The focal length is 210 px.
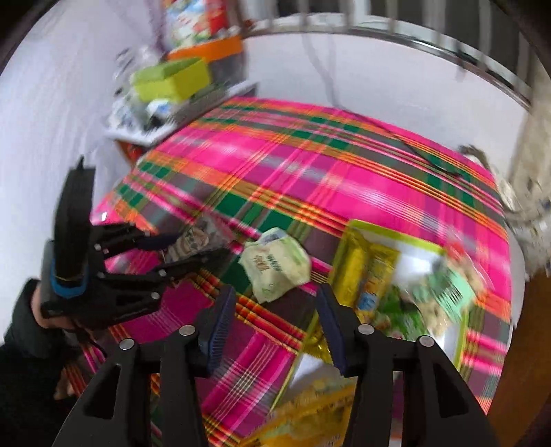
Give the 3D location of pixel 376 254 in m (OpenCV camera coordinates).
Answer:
(0.105, 0.021, 0.201)

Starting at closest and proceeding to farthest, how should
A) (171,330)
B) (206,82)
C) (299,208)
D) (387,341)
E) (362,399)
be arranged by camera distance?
(362,399), (387,341), (171,330), (299,208), (206,82)

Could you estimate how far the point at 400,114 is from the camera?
49.8cm

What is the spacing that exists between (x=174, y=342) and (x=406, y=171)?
37.8 centimetres

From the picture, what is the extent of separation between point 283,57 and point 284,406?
2.878 ft

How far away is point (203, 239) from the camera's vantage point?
0.760 ft

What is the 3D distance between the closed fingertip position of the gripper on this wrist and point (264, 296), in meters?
0.078

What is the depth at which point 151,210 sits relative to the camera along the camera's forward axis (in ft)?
1.014

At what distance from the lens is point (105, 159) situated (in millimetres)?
876

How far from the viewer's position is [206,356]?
6.7 centimetres

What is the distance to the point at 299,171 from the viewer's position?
1.030 ft

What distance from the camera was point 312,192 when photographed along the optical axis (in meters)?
0.287

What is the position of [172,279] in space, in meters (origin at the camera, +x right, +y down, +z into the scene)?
(-0.101, 0.045, 0.188)

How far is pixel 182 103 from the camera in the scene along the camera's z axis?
1.635ft

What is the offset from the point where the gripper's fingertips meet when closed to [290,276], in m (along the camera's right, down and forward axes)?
(0.014, 0.005, 0.076)

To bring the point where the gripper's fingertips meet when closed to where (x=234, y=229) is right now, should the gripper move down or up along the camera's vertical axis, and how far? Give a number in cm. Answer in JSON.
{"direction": "up", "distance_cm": 4.2}

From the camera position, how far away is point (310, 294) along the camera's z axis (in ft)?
0.682

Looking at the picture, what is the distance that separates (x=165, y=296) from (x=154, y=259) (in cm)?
6.2

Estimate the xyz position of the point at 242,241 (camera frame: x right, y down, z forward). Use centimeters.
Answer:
(-3.9, 0.9, 25.5)

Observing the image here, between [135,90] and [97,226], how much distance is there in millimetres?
674

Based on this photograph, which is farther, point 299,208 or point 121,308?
point 299,208

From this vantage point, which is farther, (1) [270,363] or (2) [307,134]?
(2) [307,134]

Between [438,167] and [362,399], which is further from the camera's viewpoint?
[438,167]

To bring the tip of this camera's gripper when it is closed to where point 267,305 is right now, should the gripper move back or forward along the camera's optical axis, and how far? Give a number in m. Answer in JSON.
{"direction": "forward", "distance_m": 0.077}

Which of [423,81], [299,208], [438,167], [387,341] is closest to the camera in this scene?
[387,341]

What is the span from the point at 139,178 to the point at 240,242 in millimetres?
300

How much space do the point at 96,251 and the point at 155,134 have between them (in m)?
0.518
